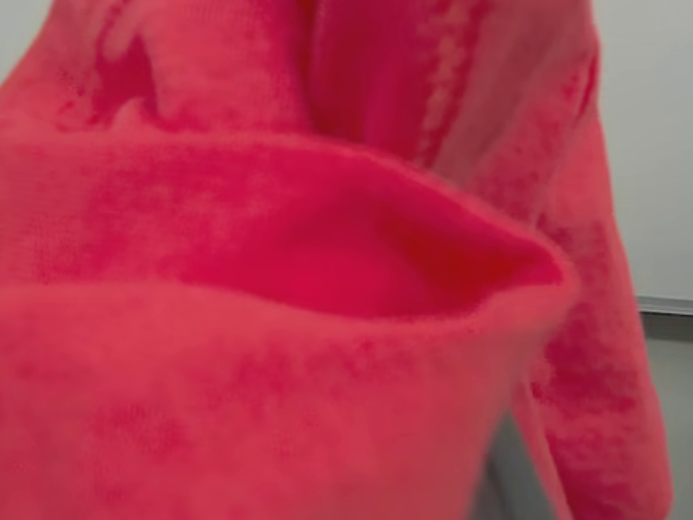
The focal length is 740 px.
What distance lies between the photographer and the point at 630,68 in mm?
585

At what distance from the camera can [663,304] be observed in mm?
746

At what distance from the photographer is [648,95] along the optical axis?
598mm

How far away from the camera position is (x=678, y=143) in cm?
62.2

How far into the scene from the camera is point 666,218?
675mm
